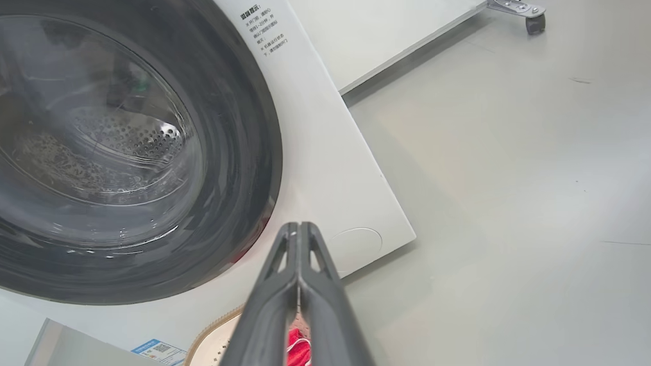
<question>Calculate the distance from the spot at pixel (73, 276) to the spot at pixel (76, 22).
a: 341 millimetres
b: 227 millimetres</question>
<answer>a</answer>
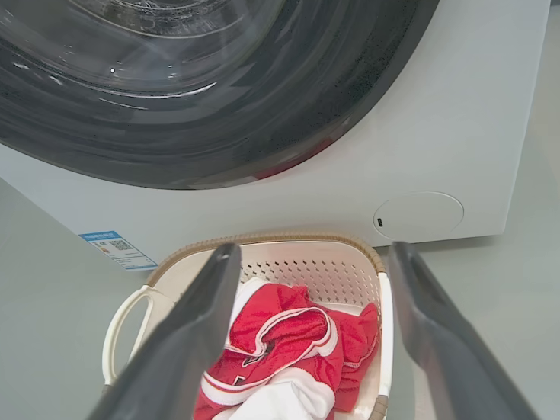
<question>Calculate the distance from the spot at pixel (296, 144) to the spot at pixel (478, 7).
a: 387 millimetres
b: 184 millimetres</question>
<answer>b</answer>
